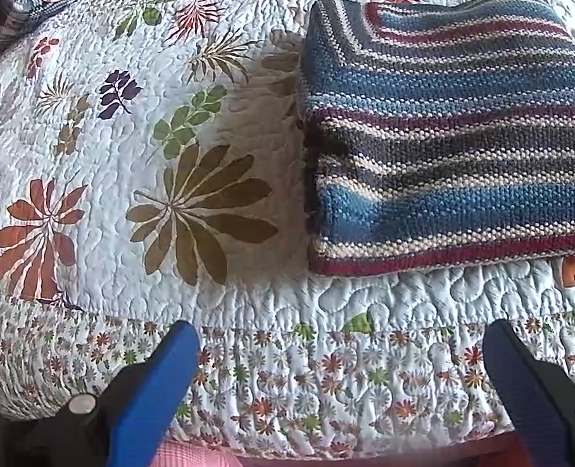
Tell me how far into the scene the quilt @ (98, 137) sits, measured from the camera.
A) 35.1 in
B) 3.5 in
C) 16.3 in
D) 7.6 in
C) 16.3 in
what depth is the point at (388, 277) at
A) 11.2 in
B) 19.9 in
A) 11.2 in
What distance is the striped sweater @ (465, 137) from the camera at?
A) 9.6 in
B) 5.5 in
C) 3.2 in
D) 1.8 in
A) 9.6 in
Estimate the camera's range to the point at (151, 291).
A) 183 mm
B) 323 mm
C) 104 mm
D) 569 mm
B) 323 mm
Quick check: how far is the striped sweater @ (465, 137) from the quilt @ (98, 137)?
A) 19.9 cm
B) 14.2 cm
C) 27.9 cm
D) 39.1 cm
D) 39.1 cm
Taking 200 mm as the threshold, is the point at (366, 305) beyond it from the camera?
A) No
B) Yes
B) Yes
